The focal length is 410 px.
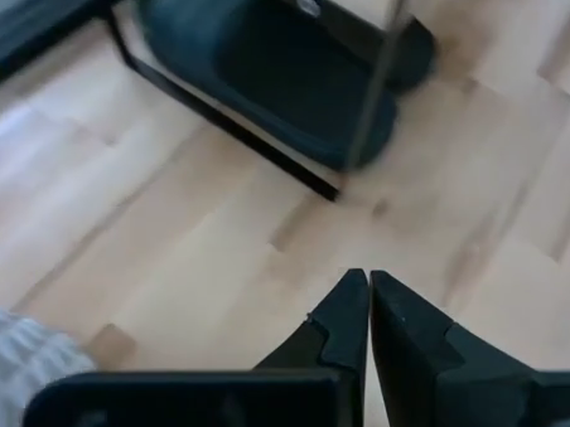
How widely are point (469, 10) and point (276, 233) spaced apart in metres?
0.281

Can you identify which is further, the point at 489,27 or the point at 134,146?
the point at 489,27

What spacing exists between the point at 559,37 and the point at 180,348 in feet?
1.350

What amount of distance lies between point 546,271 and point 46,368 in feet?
0.964

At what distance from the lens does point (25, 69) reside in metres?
0.326

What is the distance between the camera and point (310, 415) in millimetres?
35

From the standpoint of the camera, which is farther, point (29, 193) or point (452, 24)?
point (452, 24)

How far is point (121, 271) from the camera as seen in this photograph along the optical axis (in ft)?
0.873

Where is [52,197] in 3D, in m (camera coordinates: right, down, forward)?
(-0.152, -0.011, 0.286)

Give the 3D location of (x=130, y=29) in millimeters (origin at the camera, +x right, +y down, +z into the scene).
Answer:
(-122, -148, 342)

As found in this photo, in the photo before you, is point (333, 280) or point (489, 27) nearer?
point (333, 280)

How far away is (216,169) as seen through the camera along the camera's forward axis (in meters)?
0.294

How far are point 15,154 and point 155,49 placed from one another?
120mm

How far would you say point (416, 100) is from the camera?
31.9 centimetres

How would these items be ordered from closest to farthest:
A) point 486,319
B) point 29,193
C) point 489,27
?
1. point 486,319
2. point 29,193
3. point 489,27

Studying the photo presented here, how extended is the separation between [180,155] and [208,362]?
142mm

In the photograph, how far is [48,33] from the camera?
12.83 inches

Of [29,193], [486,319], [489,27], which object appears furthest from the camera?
[489,27]

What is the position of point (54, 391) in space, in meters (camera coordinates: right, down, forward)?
(-0.020, 0.015, 0.037)

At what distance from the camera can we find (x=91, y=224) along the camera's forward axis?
0.278 metres

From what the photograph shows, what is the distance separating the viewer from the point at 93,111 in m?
0.312

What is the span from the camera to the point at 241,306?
257mm

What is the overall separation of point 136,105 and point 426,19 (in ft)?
0.845
